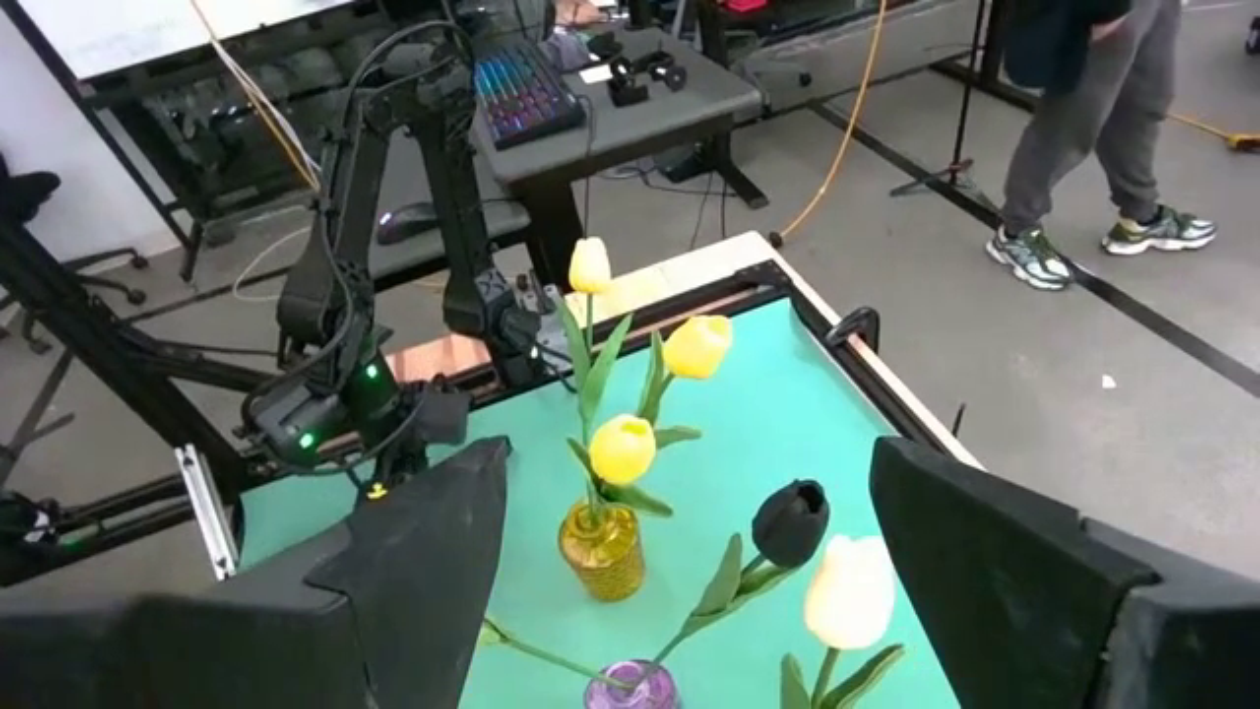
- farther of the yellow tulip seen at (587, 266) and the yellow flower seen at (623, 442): yellow tulip
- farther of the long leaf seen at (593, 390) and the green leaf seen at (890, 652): long leaf
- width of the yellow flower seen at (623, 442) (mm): 35
